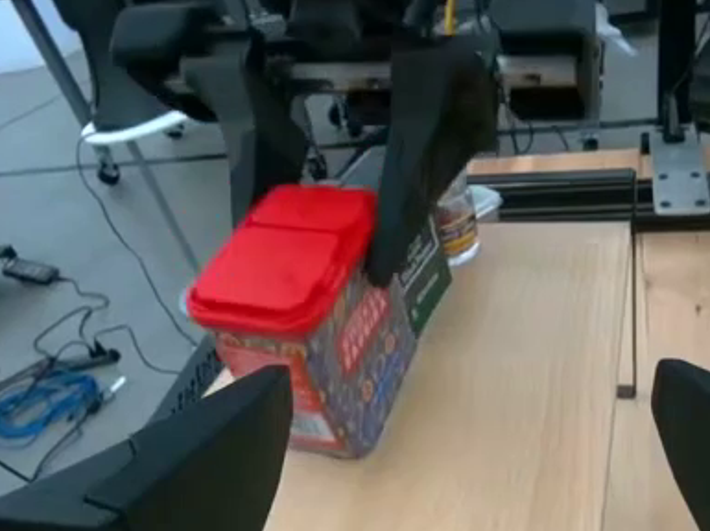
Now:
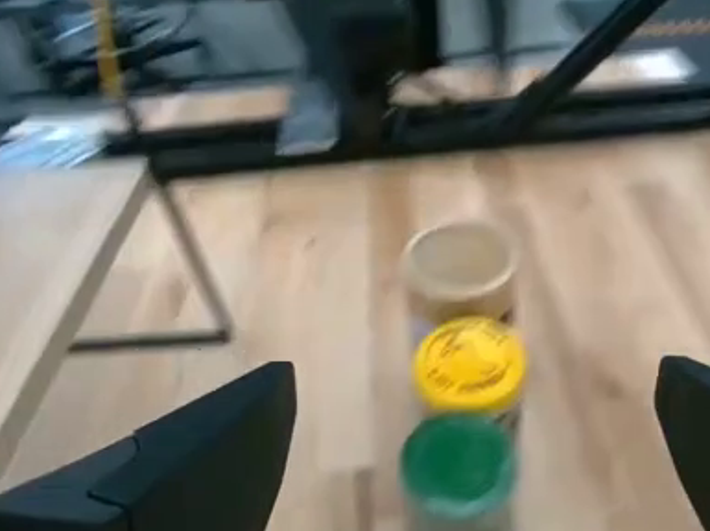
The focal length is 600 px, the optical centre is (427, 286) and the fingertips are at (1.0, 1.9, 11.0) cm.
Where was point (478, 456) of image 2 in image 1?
out of view
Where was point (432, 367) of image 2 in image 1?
out of view
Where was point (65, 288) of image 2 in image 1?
[609, 332]
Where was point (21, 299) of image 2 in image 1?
[571, 342]
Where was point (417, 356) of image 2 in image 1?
out of view
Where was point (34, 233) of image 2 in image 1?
[554, 279]
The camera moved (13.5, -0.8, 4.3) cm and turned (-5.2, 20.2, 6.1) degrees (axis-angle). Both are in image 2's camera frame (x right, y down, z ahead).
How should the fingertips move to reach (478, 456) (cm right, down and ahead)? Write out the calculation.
Same point in image 1: out of view, so can't triangulate
Depth ~ 22.5 cm
Right of the camera = (x - centre x) * depth / focal length = (478 - 427) * 22.5 / 600 = 1.9 cm
Down from the camera = (y - centre y) * depth / focal length = (456 - 286) * 22.5 / 600 = 6.4 cm
Offset = (right, down, depth) - fingertips = (1.9, 6.4, 22.5) - (1.0, 1.9, 11.0) = (0.9, 4.5, 11.5) cm
Is that point where the fingertips would close? no
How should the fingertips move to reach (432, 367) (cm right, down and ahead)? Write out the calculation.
Same point in image 1: out of view, so can't triangulate
Depth ~ 25.5 cm
Right of the camera = (x - centre x) * depth / focal length = (432 - 427) * 25.5 / 600 = 0.2 cm
Down from the camera = (y - centre y) * depth / focal length = (367 - 286) * 25.5 / 600 = 3.4 cm
Offset = (right, down, depth) - fingertips = (0.2, 3.4, 25.5) - (1.0, 1.9, 11.0) = (-0.8, 1.5, 14.5) cm
Is that point where the fingertips would close? no
